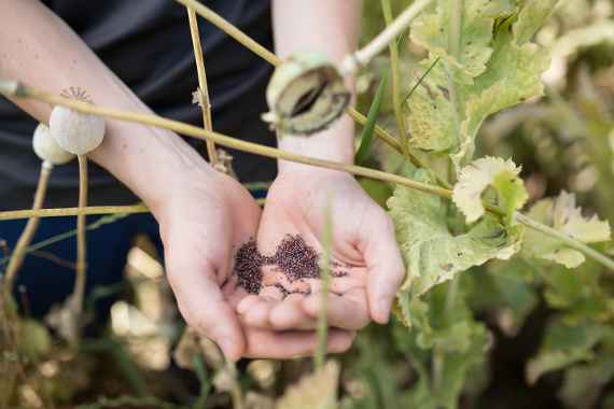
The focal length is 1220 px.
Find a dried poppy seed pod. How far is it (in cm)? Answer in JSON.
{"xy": [305, 95], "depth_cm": 62.1}
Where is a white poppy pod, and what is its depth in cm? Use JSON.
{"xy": [77, 130], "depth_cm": 75.0}
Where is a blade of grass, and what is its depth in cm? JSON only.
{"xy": [325, 292], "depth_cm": 58.6}
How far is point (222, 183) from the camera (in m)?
0.83
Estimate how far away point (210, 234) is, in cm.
77.9
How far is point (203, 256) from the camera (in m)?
0.76
